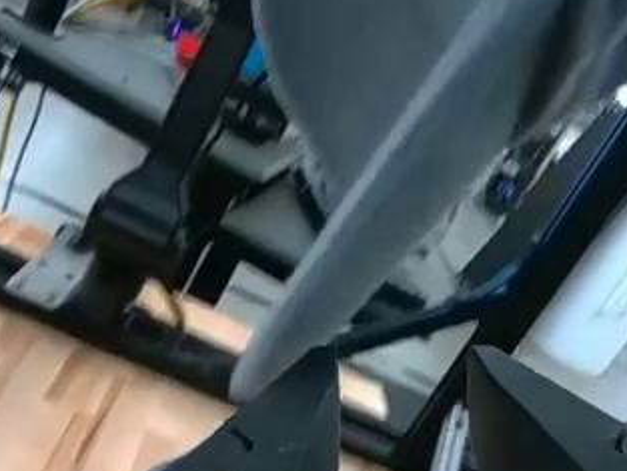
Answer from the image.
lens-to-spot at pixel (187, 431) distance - 23.3 inches
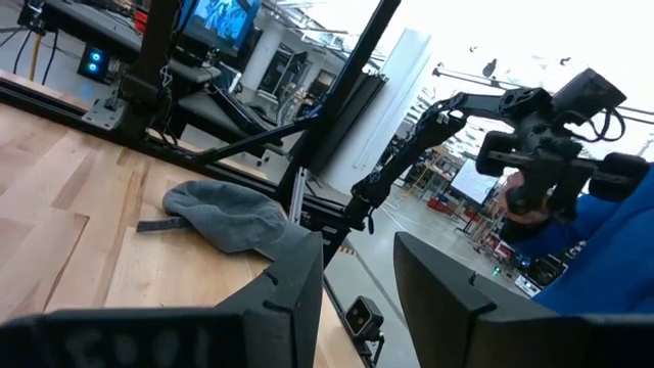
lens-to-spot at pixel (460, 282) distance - 2.7 inches
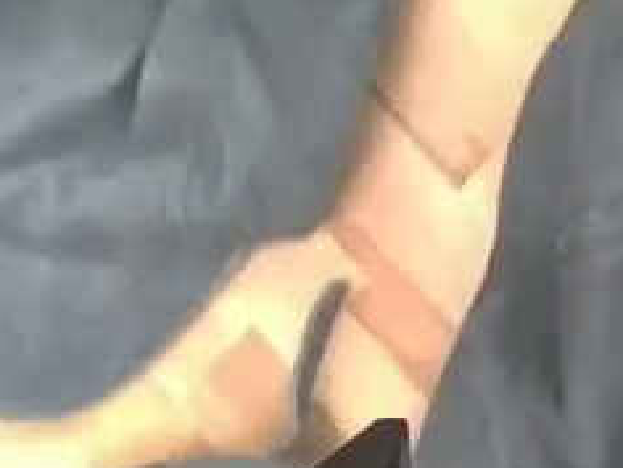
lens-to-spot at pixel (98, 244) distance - 12.0 inches
